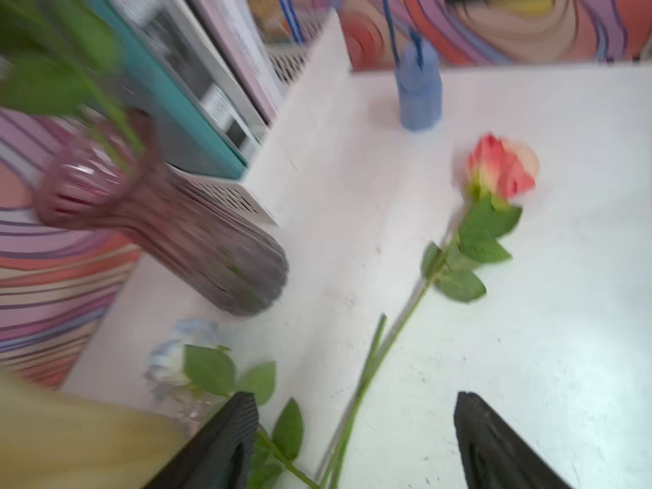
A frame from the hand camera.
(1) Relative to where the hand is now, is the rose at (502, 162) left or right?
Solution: Right
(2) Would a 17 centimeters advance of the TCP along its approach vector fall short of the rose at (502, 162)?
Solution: Yep
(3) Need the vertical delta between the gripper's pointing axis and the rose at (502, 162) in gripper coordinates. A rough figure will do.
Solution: 3 centimeters up
